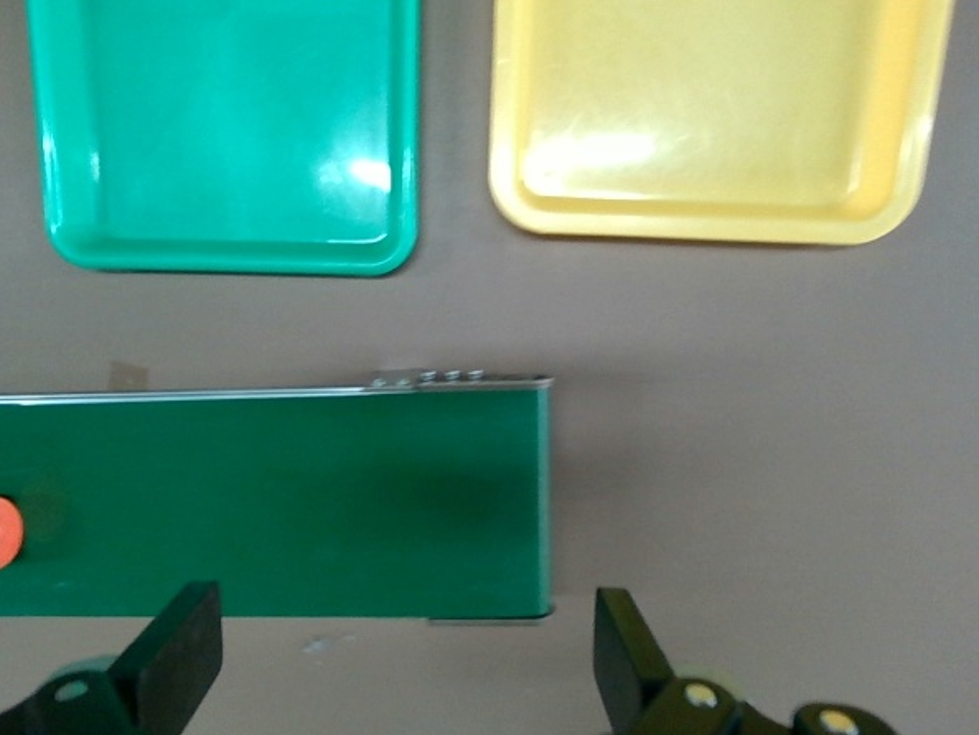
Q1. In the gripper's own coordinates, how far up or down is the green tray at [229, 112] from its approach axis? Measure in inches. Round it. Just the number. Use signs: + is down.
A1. -8

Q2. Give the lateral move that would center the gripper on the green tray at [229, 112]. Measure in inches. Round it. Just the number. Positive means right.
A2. -6

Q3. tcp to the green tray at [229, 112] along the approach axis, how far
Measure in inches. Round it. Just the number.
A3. 12

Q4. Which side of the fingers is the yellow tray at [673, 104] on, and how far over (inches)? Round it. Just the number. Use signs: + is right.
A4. 6

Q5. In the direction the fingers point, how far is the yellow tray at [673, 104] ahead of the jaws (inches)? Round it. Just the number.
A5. 11

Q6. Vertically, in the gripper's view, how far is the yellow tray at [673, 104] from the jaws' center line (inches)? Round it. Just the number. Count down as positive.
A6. -8

